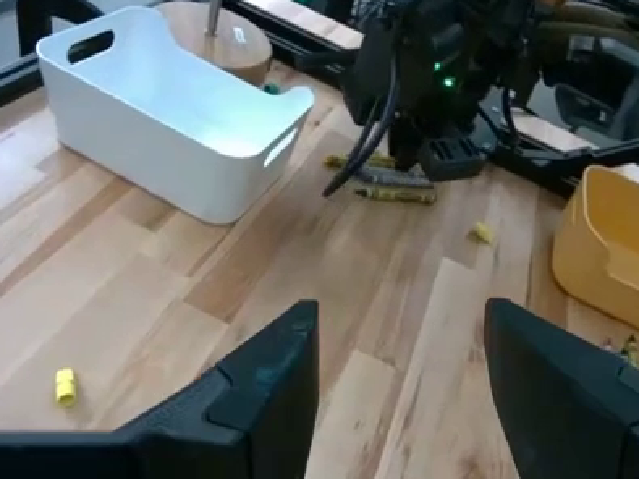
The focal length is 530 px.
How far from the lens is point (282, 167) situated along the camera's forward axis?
19.57 inches

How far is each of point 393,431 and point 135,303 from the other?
0.656 feet

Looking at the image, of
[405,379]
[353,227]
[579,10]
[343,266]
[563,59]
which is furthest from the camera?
[563,59]

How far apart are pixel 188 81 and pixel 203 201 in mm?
148

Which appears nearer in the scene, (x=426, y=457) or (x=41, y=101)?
(x=426, y=457)

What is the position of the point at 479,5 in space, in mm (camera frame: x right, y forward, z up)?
(118, 376, 173)

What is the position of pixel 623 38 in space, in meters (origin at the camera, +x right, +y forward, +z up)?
(1.034, 1.690, 0.685)

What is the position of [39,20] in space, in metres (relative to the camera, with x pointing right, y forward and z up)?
(-0.289, 0.562, 0.228)

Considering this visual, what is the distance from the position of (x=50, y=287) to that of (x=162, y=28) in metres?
0.267

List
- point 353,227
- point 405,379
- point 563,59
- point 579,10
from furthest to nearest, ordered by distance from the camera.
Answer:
point 563,59 > point 579,10 > point 353,227 > point 405,379

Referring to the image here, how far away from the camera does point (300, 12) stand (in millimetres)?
780

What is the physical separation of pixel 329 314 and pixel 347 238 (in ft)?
0.294

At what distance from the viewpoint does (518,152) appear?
24.80 inches

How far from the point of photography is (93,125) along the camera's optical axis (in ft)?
1.395

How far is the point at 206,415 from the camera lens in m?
0.062

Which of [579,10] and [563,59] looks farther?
[563,59]

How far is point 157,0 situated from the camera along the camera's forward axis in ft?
2.069

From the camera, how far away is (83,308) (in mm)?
363

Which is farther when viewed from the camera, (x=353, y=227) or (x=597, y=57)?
(x=597, y=57)

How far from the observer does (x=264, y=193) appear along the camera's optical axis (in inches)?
19.23

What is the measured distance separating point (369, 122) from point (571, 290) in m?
0.259

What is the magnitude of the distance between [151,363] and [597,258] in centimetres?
38.1

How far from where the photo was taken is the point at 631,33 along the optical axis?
65.87 inches
